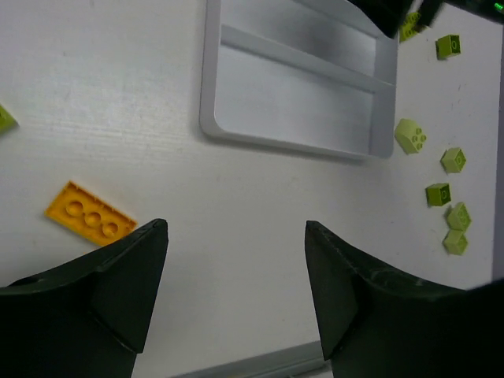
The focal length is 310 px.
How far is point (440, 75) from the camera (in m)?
0.534
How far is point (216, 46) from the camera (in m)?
0.287
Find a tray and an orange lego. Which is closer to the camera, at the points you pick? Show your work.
Tray: at (300, 72), depth ≈ 37.4 cm
Orange lego: at (75, 209), depth ≈ 25.0 cm
Compare the depths: 25.0 < 37.4
Closer to the camera: orange lego
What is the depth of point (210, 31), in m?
0.300
